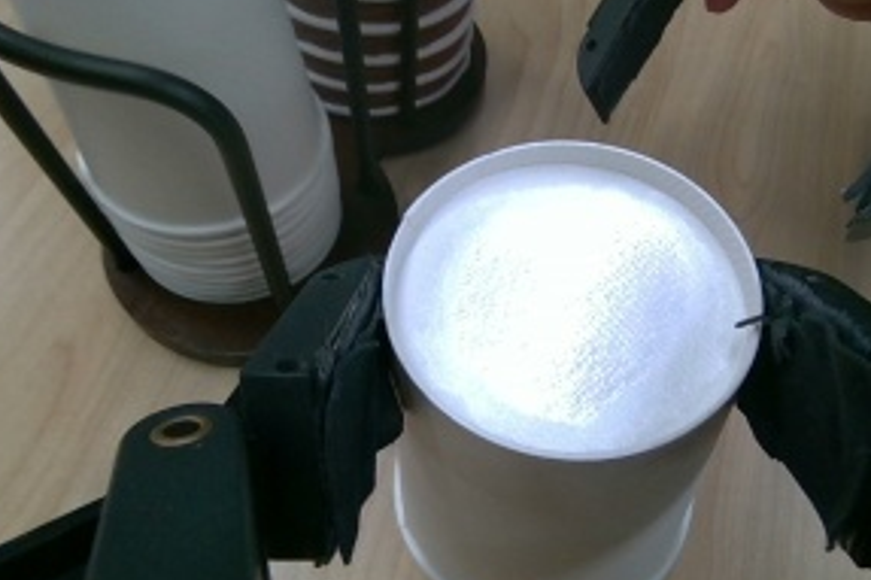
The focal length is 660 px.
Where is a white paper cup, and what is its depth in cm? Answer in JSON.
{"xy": [575, 280], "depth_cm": 9.6}
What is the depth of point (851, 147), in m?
0.318
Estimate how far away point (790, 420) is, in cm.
8.9
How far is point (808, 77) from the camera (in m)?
0.338
